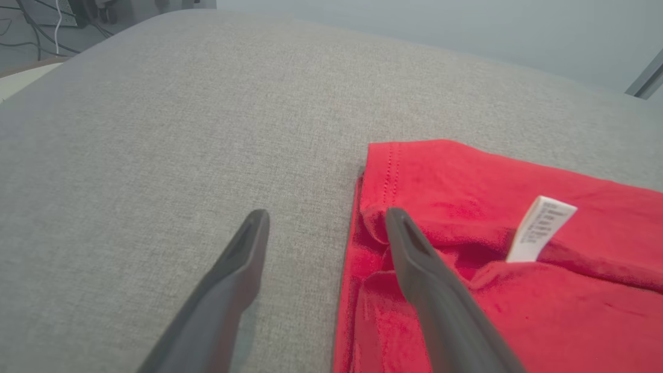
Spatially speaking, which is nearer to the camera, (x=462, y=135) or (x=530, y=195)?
(x=530, y=195)

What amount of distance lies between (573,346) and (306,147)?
6.55 inches

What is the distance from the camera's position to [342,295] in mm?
135

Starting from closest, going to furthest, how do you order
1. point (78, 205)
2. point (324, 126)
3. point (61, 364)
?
point (61, 364), point (78, 205), point (324, 126)

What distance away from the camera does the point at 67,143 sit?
7.01 inches

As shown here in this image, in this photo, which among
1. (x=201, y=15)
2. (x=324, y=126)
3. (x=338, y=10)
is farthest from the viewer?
(x=338, y=10)

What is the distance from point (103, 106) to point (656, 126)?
1.651ft

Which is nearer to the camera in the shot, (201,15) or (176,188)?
(176,188)

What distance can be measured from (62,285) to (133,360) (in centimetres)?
4.9

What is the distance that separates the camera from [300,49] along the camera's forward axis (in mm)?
296

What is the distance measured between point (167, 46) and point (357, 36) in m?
0.207

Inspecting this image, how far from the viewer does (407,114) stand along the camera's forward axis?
0.232 meters

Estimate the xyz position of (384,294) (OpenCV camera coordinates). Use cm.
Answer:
(2.3, 4.7, 13.0)

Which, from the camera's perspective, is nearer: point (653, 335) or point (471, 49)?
point (653, 335)

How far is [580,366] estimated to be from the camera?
0.119 meters

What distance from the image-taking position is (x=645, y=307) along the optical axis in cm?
13.8

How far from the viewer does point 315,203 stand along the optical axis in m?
0.167

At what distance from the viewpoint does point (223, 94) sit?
224mm

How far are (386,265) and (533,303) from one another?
6.7 cm

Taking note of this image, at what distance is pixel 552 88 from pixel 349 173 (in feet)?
0.941

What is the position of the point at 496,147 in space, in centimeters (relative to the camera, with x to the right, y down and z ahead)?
(12.2, -2.8, 21.8)

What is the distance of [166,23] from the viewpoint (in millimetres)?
313

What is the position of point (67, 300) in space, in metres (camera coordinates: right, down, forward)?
(-0.113, 0.049, 0.124)
